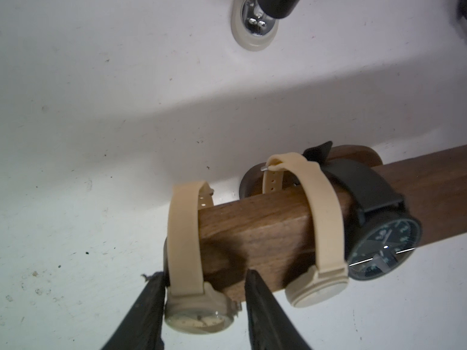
Name the horizontal side of the gripper, as seen in the picture, where the black watch at 382,244 is. Answer in JSON. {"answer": "right"}
The beige watch at 196,317: which way does the black watch at 382,244 have to move to get there, right or left? Answer in JSON. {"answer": "left"}
Is the black watch at 382,244 located up or down from the beige watch at 196,317, as seen in the picture? Answer in JSON. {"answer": "up"}
